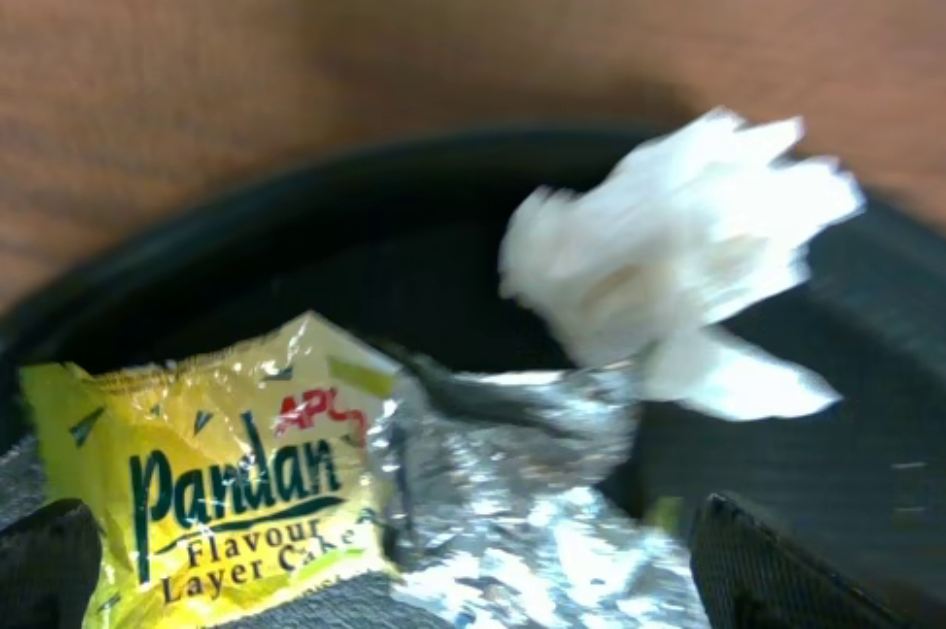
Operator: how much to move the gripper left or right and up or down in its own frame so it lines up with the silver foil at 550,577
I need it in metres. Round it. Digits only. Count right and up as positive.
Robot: 0.03, -0.03
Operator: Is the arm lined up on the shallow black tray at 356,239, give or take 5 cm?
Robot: yes
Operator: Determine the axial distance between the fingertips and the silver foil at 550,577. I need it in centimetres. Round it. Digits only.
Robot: 2
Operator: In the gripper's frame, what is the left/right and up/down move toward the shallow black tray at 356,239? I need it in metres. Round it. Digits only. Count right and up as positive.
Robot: -0.01, 0.03
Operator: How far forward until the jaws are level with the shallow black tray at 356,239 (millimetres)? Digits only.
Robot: 56
